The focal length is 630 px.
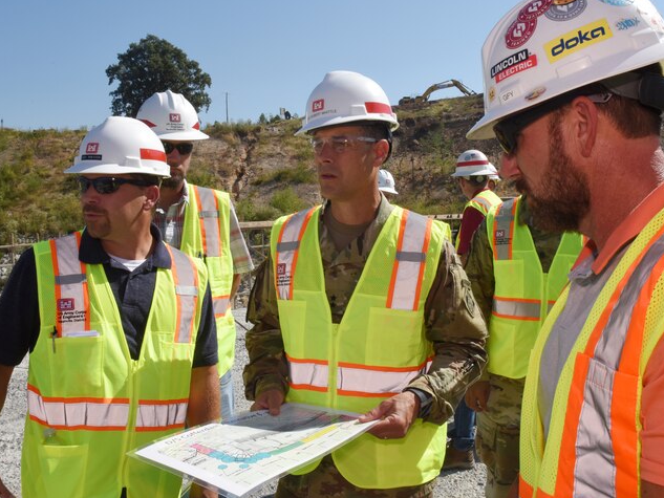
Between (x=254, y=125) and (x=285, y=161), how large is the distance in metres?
5.11

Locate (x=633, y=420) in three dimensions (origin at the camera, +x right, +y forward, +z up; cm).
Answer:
(54, 113, -31)

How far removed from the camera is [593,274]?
147 cm

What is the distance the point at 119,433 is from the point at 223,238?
215cm

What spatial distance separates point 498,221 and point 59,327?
263cm

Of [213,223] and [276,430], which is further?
[213,223]

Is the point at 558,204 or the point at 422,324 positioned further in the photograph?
the point at 422,324

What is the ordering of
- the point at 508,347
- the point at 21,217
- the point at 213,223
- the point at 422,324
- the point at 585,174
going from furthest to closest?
the point at 21,217
the point at 213,223
the point at 508,347
the point at 422,324
the point at 585,174

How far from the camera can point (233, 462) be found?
1950 millimetres

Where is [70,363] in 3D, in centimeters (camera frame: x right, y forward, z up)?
(-101, 246, -44)

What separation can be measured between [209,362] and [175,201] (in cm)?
178

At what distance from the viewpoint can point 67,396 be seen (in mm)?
2453

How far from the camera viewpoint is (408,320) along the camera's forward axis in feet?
8.74

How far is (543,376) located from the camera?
5.11 ft

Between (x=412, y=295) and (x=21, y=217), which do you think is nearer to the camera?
(x=412, y=295)

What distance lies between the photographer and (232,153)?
34736 mm

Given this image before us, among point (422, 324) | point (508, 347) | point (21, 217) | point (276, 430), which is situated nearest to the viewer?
point (276, 430)

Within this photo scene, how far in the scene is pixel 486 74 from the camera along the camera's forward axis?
174 centimetres

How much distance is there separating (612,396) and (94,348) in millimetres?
1949

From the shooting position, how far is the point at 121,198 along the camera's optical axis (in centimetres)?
284

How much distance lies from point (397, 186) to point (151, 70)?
72.3 feet

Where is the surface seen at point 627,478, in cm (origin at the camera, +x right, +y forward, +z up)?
(54, 115, -42)

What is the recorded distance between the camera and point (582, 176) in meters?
1.46
